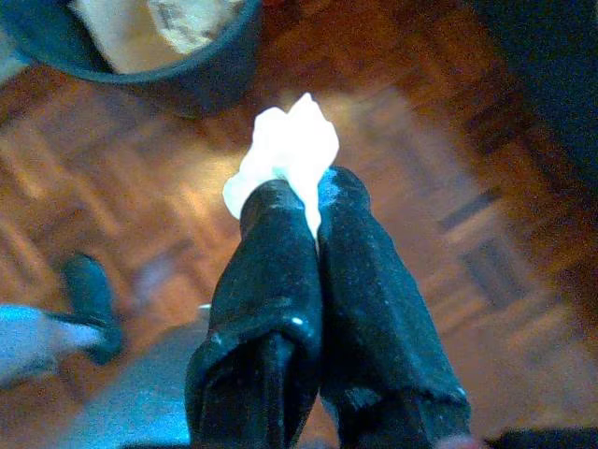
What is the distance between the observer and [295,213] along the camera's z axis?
0.222ft

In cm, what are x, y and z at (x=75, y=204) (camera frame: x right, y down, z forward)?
(-37.3, -2.7, 62.9)

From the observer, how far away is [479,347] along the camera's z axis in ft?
2.165

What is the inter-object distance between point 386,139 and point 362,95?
83 mm

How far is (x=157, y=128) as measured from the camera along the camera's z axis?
62.0 centimetres

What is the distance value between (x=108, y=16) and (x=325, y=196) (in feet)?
1.596

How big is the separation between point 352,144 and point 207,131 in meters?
0.241

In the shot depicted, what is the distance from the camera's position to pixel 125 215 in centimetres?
63.2

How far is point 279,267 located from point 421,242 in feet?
2.079

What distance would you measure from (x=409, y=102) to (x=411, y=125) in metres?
0.038

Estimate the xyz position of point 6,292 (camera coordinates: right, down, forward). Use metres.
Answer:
(-0.495, 0.122, 0.637)

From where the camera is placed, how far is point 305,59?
2.045 feet

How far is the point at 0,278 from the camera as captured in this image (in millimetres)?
636

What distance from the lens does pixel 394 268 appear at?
0.198ft

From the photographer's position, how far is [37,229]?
631 mm

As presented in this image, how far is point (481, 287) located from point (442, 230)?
122 mm

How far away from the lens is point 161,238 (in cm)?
63.7

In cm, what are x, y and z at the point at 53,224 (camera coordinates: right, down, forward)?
(-41.0, 0.6, 63.1)
